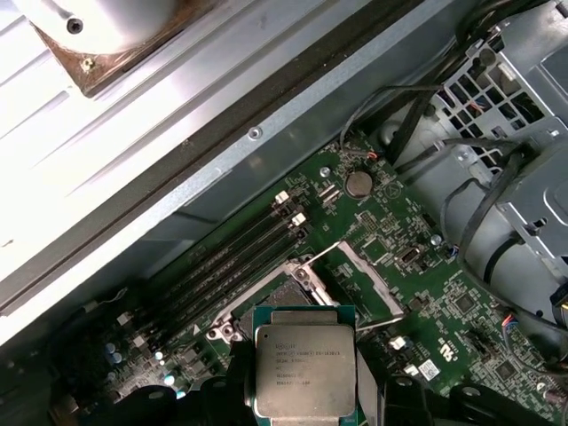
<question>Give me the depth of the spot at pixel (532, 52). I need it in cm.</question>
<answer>Somewhere near 19.9cm.</answer>
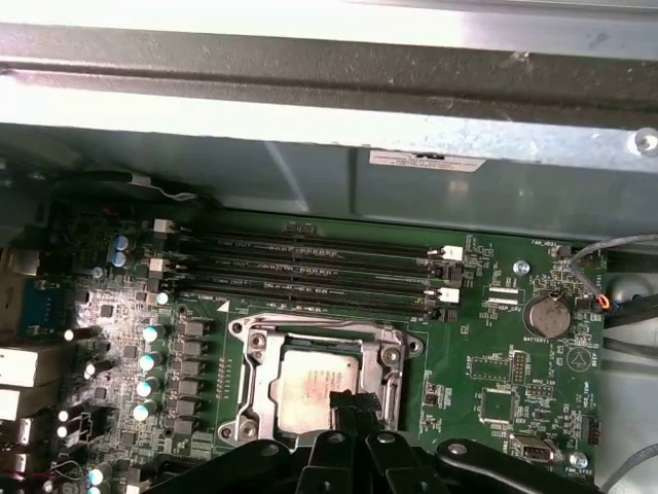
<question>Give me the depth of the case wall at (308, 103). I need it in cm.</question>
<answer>Somewhere near 7.2cm.</answer>
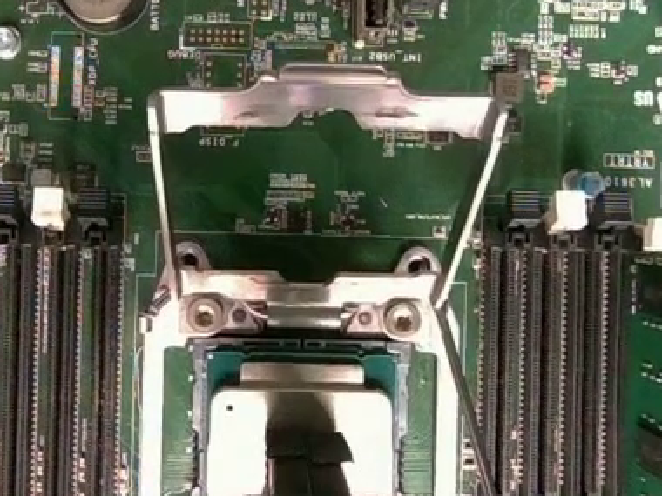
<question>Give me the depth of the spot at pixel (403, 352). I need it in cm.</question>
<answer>Somewhere near 16.6cm.</answer>
